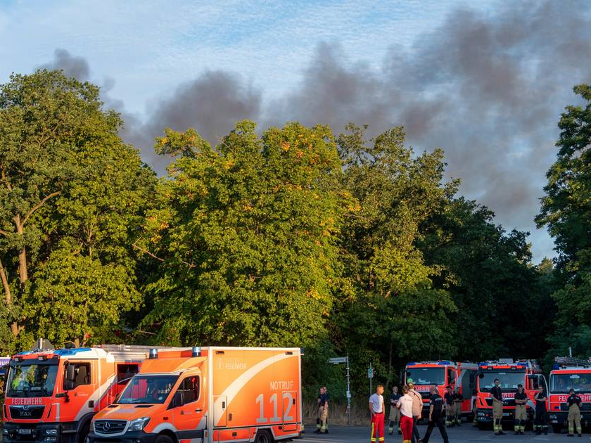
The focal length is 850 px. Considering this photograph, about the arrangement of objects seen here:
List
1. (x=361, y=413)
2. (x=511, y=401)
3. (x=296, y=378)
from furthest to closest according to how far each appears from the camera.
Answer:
(x=361, y=413) → (x=511, y=401) → (x=296, y=378)

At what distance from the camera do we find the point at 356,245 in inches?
2314

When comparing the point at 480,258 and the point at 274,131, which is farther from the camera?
the point at 480,258

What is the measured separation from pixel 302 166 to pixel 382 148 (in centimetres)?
1764

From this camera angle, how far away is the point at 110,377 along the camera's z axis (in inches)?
971

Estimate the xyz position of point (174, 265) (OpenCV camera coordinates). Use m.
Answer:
(-6.28, 2.29, 44.30)

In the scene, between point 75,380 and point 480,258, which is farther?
point 480,258

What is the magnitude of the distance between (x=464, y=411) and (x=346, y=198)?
1631 cm

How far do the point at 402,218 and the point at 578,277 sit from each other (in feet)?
39.7

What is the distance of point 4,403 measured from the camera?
24446mm

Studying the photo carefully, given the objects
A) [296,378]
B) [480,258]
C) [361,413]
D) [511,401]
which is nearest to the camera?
[296,378]

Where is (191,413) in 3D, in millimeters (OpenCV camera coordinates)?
(-2459, 4531, 20015)

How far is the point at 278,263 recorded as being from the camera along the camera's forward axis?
3986 cm

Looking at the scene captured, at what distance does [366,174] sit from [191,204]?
18.1 m

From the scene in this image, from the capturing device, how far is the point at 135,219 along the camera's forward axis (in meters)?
47.3

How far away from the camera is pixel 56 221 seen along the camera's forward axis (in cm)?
4755

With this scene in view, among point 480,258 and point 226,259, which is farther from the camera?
point 480,258

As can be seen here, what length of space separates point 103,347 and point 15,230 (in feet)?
79.6

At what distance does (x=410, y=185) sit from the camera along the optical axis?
59.7 meters

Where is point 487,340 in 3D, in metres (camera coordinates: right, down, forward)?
(13.47, 8.35, 59.15)

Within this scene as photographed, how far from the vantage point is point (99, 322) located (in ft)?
151

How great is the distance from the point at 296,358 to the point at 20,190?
1047 inches

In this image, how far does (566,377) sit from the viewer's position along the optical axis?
3341 centimetres
